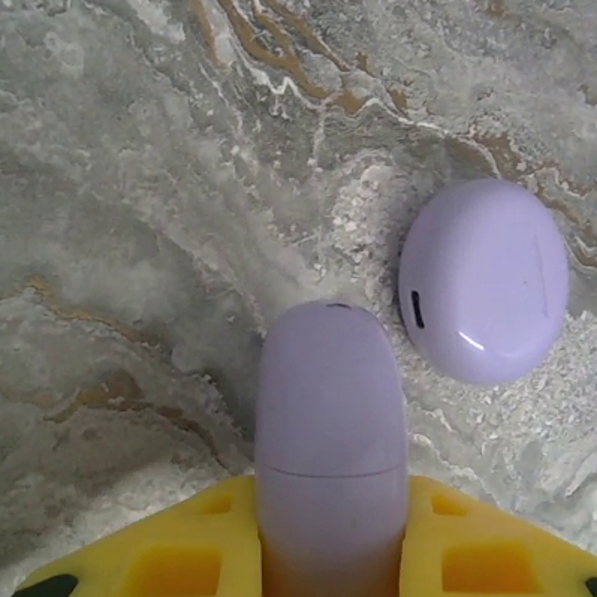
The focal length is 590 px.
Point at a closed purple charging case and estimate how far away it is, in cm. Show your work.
Pixel: (331, 445)
Opposite edges: (256, 469), (407, 469)
Span in pixels = 407 - 256 = 151 px
Physical span: about 1.9 cm
Depth = focal length * physical span / span in pixels = 590 * 1.9 / 151 = 7.4 cm
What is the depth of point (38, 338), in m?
0.094
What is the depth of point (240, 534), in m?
0.070
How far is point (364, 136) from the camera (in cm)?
13.4
